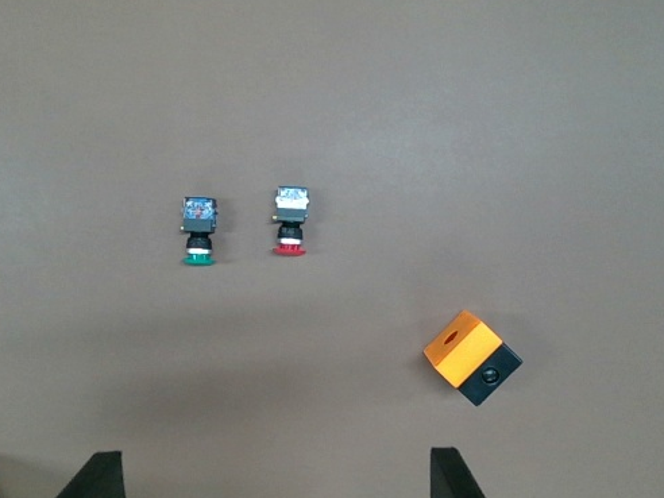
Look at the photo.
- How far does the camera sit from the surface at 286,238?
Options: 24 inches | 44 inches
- 24 inches
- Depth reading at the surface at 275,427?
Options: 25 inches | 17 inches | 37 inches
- 25 inches
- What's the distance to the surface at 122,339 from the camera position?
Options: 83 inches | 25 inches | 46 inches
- 25 inches
